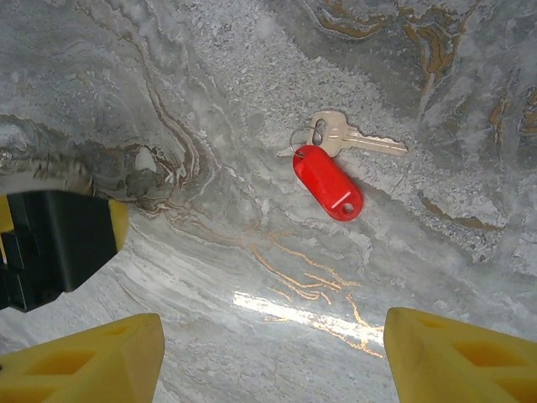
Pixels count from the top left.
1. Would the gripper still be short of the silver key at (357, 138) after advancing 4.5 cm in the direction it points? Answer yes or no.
Yes
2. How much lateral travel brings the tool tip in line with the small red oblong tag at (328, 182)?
That's 3.1 cm right.
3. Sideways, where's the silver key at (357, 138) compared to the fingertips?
4.6 cm right, approximately.
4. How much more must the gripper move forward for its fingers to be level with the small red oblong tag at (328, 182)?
Roughly 9.7 cm ahead of the tips.
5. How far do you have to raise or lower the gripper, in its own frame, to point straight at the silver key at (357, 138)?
Move 2.8 cm up.
